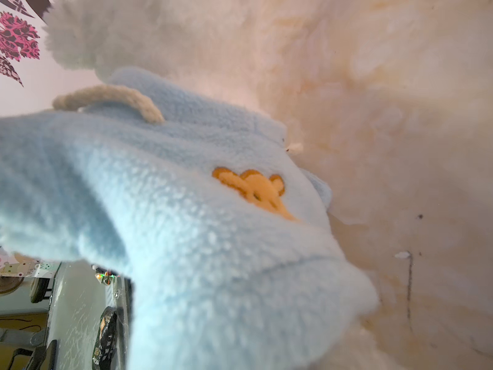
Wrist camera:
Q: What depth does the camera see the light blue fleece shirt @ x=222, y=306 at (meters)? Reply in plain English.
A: I'd say 0.038 m.
